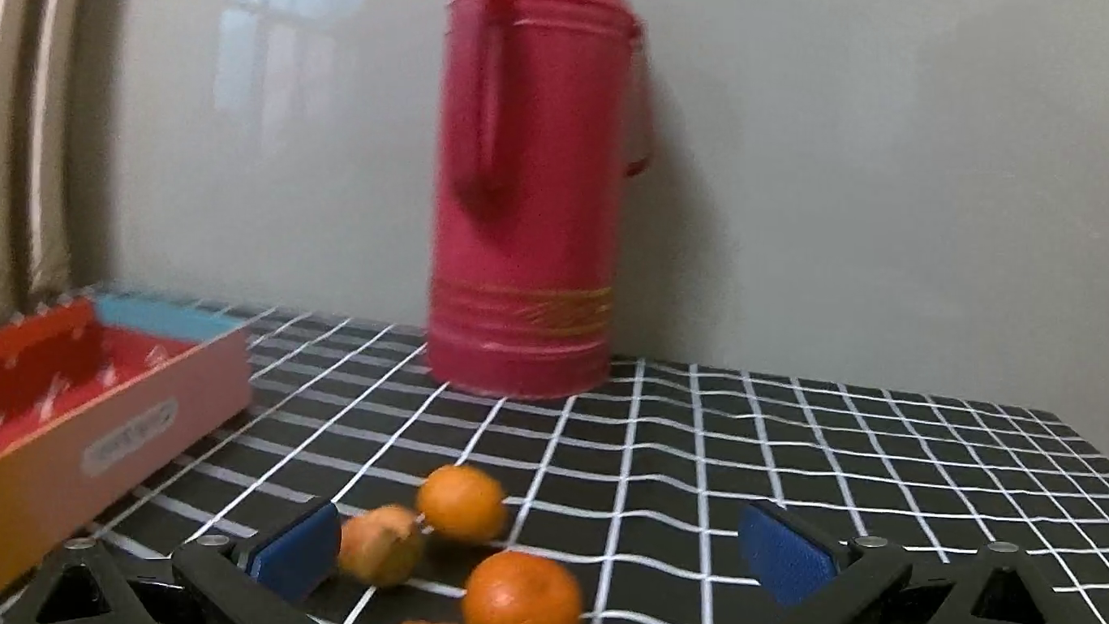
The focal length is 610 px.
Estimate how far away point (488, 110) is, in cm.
36.3
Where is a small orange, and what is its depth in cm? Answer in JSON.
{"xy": [462, 501], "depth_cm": 25.5}
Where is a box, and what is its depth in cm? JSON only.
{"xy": [120, 410], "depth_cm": 25.2}
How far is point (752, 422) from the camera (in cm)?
42.7
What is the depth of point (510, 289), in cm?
41.6
